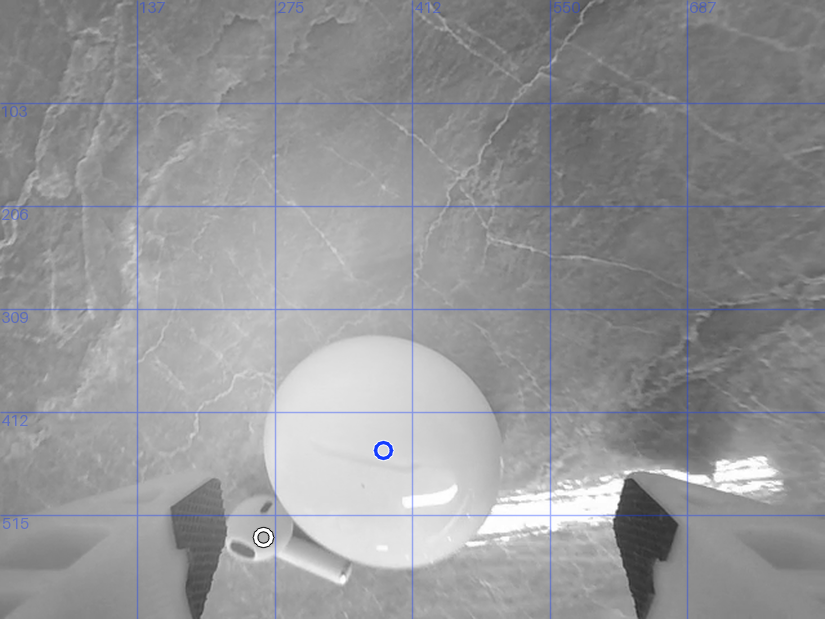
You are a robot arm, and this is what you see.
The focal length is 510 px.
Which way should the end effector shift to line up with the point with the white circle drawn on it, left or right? left
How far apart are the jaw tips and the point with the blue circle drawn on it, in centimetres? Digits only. 1.1
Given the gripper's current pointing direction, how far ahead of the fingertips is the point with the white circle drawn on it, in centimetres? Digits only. 1.3
